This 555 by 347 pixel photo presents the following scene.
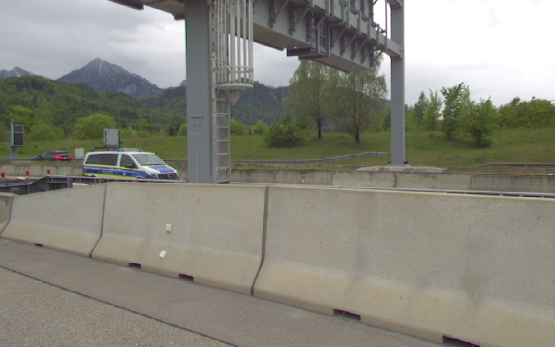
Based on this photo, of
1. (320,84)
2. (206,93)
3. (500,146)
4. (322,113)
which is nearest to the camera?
(206,93)

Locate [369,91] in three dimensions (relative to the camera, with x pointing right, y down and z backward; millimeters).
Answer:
(10016, -8669, -48188)

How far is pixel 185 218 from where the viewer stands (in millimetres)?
5951

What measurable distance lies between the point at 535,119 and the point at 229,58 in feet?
189

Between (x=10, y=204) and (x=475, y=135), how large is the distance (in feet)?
155

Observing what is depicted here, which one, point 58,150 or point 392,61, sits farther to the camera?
point 58,150

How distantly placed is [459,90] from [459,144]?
6447mm

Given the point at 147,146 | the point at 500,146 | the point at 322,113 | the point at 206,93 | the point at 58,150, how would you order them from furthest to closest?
the point at 58,150
the point at 147,146
the point at 322,113
the point at 500,146
the point at 206,93

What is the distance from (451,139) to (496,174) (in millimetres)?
33530

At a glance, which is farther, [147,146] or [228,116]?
[147,146]

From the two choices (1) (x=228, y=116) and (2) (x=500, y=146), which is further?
(2) (x=500, y=146)

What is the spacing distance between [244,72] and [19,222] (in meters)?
5.30

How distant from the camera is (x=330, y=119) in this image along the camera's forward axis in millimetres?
50661

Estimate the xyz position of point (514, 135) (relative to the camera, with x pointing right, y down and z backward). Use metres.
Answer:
(27.96, -4.34, -51.01)

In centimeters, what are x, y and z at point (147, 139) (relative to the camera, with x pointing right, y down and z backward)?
(-2235, -582, -8004)

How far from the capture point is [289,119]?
5991cm

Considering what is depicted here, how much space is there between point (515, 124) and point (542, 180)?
42339 millimetres

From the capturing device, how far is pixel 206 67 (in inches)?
374

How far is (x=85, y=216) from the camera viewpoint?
7.72m

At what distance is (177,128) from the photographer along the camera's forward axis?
78.8 meters

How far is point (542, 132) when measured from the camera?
50.8 meters

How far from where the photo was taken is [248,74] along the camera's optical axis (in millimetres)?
9184

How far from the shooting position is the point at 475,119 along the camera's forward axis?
1859 inches
